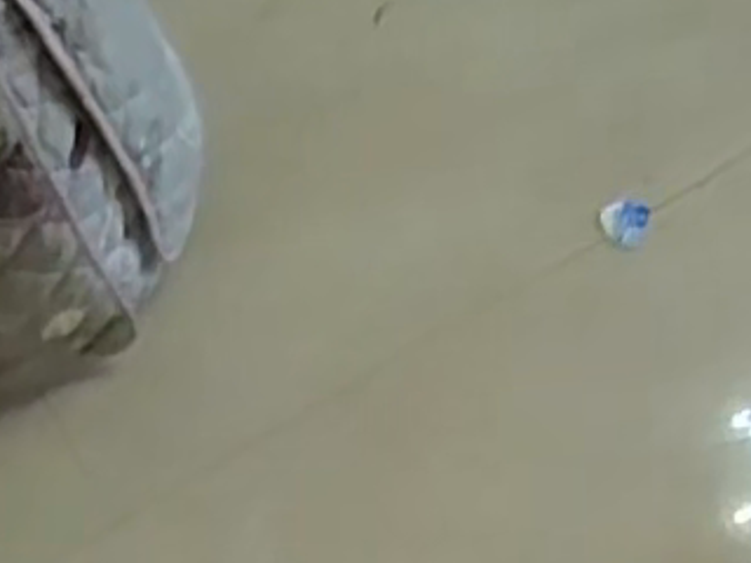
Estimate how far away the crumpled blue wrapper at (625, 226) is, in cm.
137.8
